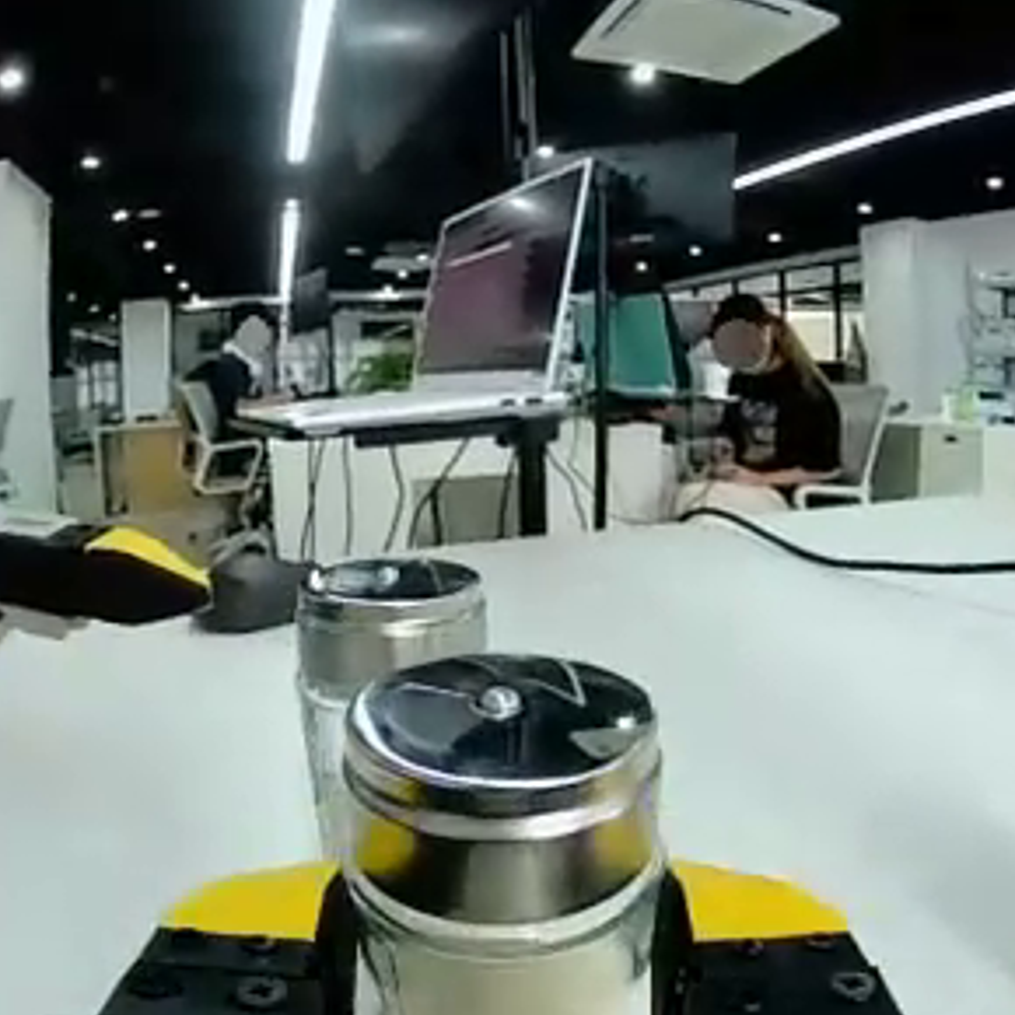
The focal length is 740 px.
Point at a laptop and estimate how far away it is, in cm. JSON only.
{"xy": [491, 330], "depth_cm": 78.0}
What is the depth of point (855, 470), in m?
2.18
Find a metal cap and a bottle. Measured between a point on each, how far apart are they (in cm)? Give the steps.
Metal cap: at (498, 768), depth ~ 8.3 cm
Bottle: at (505, 862), depth ~ 8.1 cm
Difference in the image plane ~ 1.2 cm
Depth difference = 8.3 - 8.1 = 0.2 cm
Distance = sqrt(difference in the image plane**2 + depth difference**2) = sqrt(1.2**2 + 0.2**2) = 1.2 cm
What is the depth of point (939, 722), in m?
0.26
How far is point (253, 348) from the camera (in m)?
3.53
